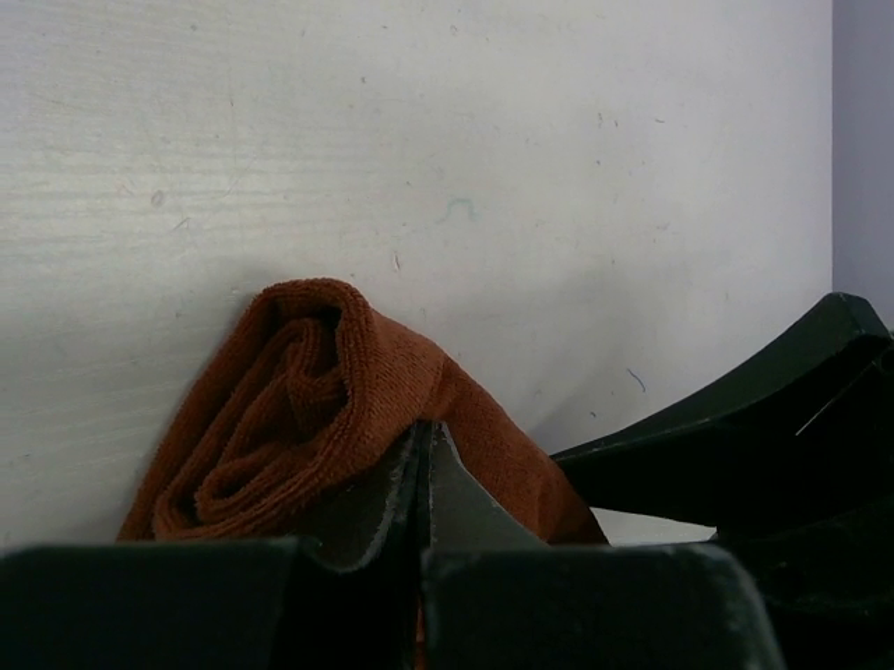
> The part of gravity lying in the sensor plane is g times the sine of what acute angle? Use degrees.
43 deg
